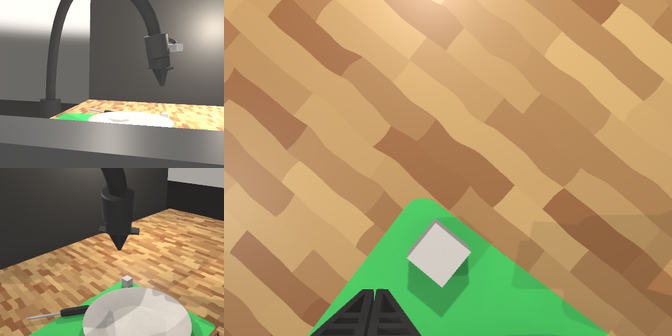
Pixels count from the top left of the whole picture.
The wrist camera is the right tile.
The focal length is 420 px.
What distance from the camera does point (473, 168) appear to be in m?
0.221

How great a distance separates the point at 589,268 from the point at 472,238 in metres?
0.061

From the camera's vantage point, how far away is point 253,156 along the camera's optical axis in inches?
8.52

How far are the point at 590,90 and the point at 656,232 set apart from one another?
0.262 feet

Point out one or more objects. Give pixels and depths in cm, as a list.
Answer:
- block (438, 252): 19.8 cm

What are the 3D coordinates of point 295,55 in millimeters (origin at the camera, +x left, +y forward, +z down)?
(81, 218, -60)

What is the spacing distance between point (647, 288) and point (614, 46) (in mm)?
125

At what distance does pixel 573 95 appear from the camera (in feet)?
0.734

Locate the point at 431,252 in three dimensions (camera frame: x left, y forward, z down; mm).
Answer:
(8, 198, 39)

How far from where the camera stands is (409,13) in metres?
0.221

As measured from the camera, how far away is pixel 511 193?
22.2 cm

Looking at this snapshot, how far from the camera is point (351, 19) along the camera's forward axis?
0.220 m

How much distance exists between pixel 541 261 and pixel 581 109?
8.0 centimetres

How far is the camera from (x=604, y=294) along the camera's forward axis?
22.3 cm

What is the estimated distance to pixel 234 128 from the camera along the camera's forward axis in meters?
0.216
